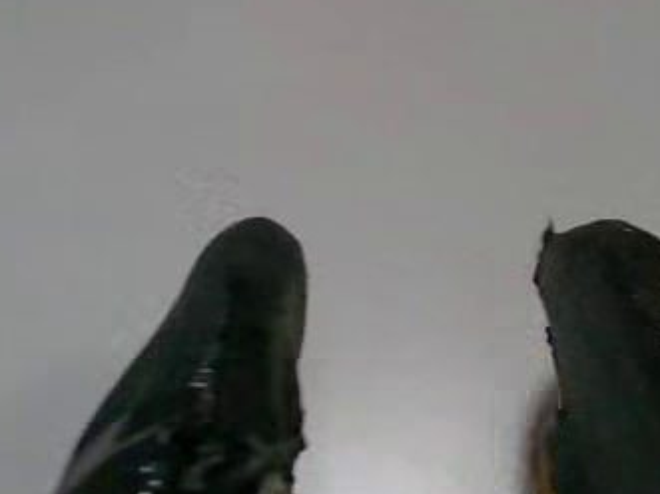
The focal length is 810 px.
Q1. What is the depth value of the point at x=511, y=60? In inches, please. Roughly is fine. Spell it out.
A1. Fifteen inches.

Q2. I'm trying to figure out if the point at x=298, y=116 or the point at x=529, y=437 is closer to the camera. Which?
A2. The point at x=529, y=437.

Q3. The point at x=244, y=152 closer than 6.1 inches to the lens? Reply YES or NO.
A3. NO.

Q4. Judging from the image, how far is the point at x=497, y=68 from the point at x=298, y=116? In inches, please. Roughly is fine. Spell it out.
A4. Four inches.

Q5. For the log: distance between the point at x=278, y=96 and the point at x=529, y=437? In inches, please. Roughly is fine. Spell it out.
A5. Eight inches.

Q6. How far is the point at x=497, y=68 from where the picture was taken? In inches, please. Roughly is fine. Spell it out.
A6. Fifteen inches.

